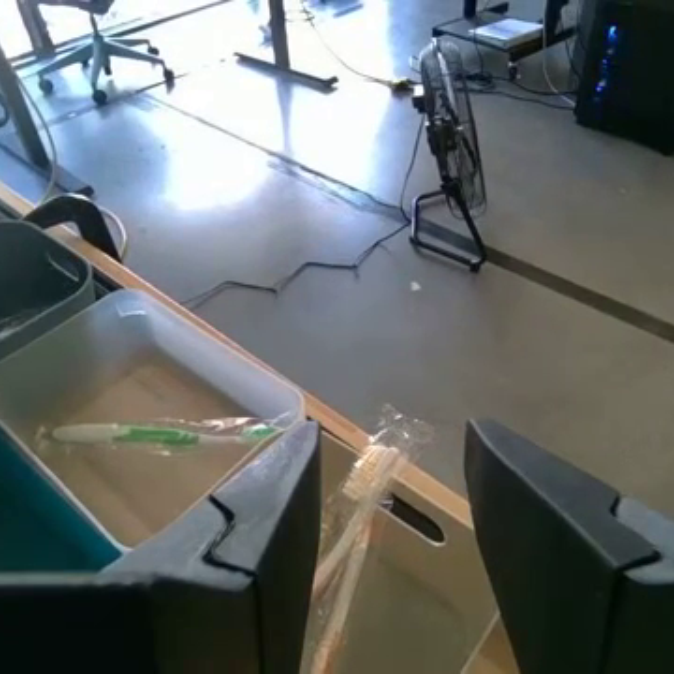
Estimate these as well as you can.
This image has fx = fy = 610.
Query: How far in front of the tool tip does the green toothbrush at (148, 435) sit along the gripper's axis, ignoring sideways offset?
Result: The axial distance from the jaws to the green toothbrush at (148, 435) is 9.7 in.
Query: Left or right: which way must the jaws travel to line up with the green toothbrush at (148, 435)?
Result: In the photo, the green toothbrush at (148, 435) is found to the left of the gripper.
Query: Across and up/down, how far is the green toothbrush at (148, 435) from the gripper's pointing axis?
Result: To line the gripper up with the green toothbrush at (148, 435) in its own frame, it should move 5.4 in to the left and 5.6 in down.
